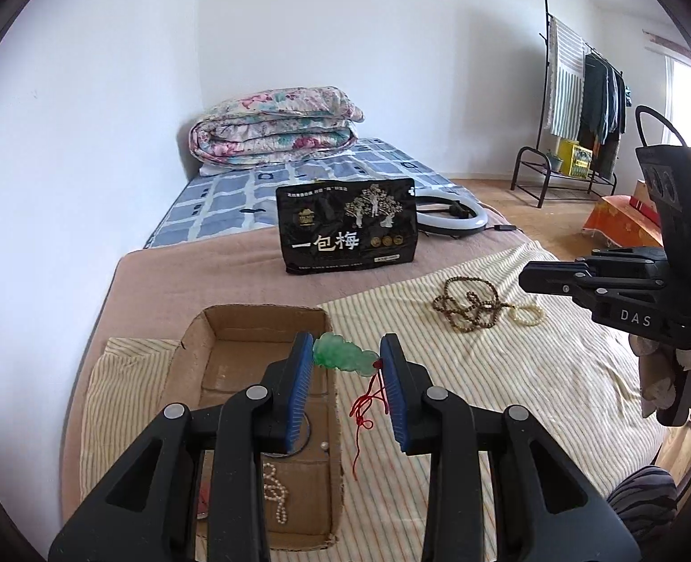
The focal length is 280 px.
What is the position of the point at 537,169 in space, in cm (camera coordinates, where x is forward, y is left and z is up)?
(148.5, -135.9, 76.7)

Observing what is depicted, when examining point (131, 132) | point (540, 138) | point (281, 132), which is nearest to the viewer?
point (131, 132)

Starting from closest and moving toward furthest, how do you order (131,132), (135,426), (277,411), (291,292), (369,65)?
(277,411)
(135,426)
(291,292)
(131,132)
(369,65)

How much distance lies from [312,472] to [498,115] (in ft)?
7.678

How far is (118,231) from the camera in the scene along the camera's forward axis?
47.3 centimetres

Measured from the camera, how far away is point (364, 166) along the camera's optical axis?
1011 millimetres

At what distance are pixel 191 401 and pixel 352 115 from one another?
1.139m

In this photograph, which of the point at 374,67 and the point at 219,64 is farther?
the point at 374,67

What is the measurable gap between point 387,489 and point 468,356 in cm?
20.1

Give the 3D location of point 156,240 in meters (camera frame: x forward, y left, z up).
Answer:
(0.611, 0.507, 0.105)

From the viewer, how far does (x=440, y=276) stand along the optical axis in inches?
18.20

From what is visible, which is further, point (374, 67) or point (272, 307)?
point (374, 67)

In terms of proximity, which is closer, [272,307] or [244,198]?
[272,307]

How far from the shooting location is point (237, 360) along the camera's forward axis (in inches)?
12.70

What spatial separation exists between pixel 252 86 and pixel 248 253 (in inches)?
49.31

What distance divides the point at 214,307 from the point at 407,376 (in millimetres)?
291

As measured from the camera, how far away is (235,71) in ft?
3.601

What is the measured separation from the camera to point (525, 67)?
1.326 m

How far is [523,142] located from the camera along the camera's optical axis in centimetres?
177.2

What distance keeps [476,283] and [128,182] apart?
0.831m

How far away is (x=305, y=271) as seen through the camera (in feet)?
1.562

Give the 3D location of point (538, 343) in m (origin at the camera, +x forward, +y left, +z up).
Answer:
(0.339, -0.294, -0.099)

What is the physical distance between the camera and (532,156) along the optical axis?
5.427ft
